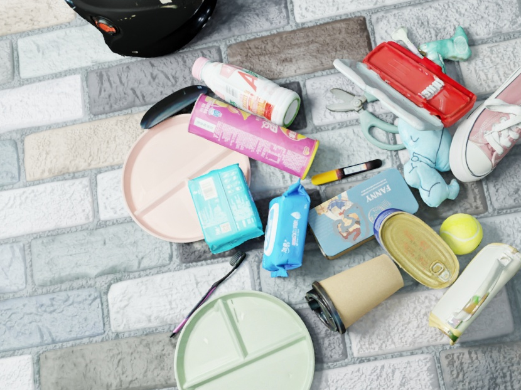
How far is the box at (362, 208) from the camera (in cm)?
93.8
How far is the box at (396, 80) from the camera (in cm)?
93.3
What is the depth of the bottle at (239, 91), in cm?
100.1
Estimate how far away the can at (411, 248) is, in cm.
88.4
